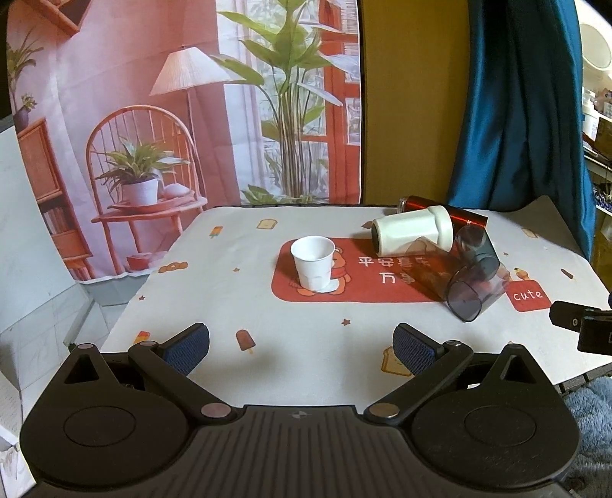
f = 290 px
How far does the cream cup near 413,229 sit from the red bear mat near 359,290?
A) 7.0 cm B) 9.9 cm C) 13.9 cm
C
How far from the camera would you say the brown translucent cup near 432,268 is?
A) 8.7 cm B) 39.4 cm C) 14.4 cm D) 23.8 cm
B
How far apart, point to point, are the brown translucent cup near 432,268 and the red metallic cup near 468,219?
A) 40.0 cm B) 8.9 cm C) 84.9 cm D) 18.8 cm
D
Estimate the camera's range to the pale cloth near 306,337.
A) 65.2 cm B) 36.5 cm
B
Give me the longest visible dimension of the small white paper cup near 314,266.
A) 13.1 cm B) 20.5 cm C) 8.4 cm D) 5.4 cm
C
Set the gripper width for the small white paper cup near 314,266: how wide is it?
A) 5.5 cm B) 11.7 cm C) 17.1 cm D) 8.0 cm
A
